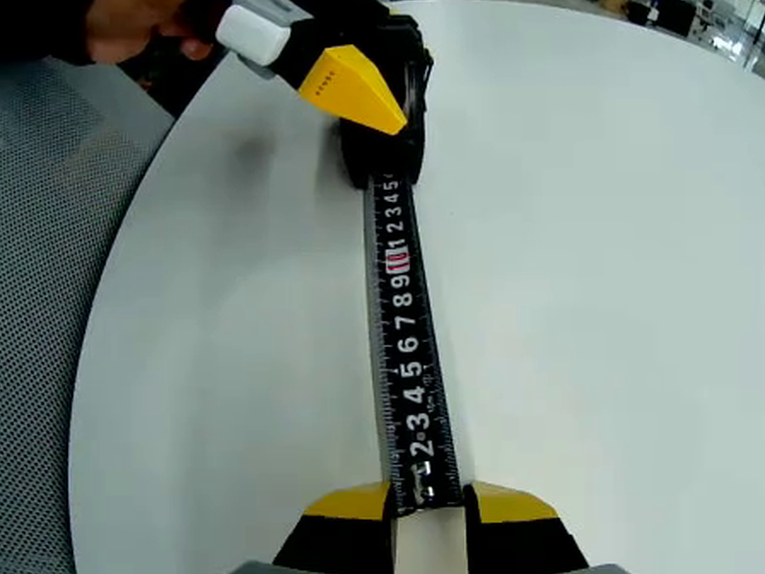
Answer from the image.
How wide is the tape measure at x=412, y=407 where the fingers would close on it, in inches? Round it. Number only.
1
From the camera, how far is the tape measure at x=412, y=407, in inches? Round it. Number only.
5
